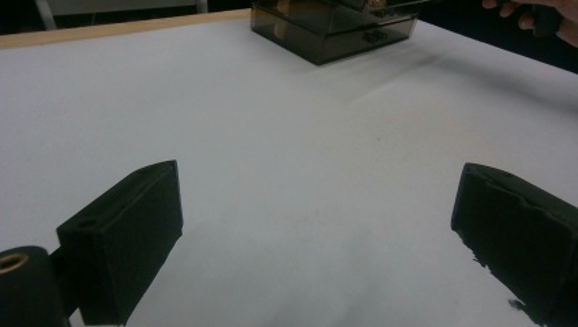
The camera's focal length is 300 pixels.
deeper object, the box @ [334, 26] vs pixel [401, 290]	The box @ [334, 26]
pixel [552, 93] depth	0.393m
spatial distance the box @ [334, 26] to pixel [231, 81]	0.138m
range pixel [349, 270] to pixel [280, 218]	0.051m
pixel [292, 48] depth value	0.375m
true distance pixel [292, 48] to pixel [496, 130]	0.249m
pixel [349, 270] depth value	0.164m
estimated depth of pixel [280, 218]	0.184m
